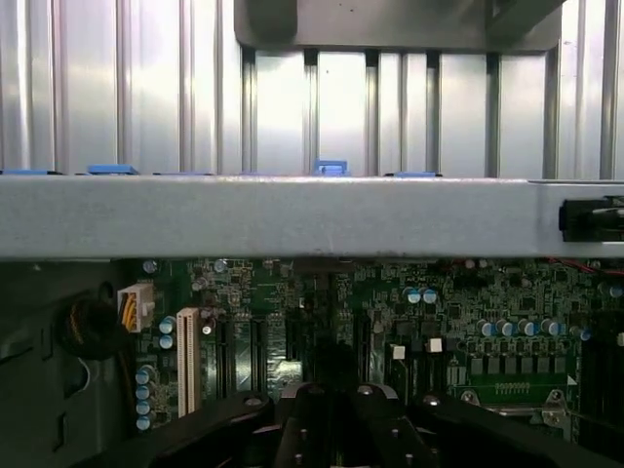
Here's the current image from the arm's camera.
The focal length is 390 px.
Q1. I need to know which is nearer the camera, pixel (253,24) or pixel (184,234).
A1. Pixel (184,234)

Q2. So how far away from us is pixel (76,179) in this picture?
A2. 2.9 inches

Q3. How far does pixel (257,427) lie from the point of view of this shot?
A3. 3.7 inches

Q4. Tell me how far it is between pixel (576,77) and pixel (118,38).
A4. 11.8 inches

